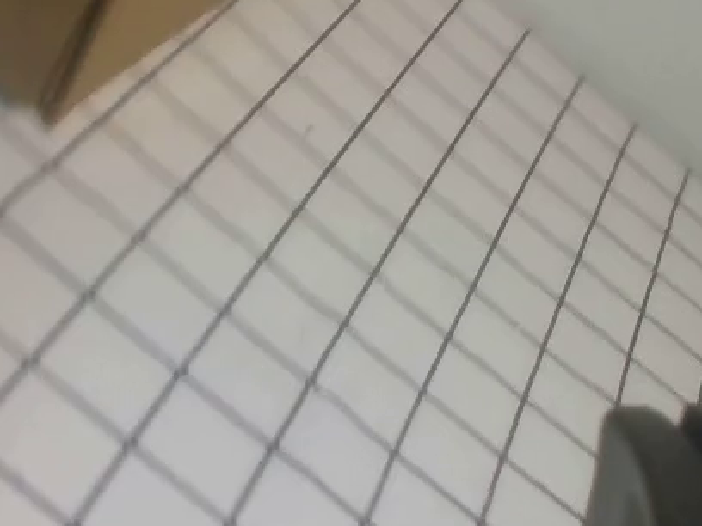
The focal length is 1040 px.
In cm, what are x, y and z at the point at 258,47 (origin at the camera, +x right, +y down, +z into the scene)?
(-4.9, -11.5, 55.1)

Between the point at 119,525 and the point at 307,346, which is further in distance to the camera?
the point at 307,346

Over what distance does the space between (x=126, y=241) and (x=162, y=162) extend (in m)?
0.051

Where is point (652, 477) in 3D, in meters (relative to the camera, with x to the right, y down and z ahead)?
(0.028, 0.020, 0.098)

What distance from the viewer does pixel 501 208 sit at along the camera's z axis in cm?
58.9

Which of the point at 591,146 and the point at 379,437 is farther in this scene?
the point at 591,146

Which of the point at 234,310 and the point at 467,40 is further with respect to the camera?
the point at 467,40

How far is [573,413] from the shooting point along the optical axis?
527 millimetres

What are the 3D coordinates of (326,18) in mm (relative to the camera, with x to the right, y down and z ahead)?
(-14, -140, 597)

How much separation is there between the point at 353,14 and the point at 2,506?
0.368 metres

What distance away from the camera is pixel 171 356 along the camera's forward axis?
42.0cm

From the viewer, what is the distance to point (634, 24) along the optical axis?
69.2cm

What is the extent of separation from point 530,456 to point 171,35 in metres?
0.264

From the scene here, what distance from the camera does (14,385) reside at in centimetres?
37.7

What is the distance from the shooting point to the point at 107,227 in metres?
0.437

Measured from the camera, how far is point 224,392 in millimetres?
424

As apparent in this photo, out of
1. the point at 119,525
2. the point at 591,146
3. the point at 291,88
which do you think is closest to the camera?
the point at 119,525

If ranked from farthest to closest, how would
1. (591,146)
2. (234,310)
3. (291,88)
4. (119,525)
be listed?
(591,146) > (291,88) > (234,310) > (119,525)

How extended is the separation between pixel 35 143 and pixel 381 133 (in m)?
0.200

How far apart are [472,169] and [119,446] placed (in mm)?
286

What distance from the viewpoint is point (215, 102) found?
51.3cm

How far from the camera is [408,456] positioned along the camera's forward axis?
45.7 centimetres

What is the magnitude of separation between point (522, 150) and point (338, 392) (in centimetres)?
23.9
